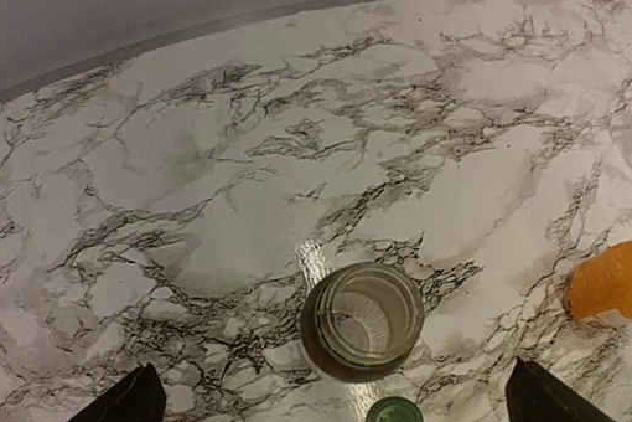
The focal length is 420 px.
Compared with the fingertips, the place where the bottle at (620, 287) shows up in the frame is higher.
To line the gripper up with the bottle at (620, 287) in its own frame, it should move 20.3 centimetres to the right and 8.5 centimetres down.
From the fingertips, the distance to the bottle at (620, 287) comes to 25.3 centimetres.
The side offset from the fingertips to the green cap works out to 4.2 centimetres to the right.
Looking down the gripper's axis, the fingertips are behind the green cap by 10.2 centimetres.
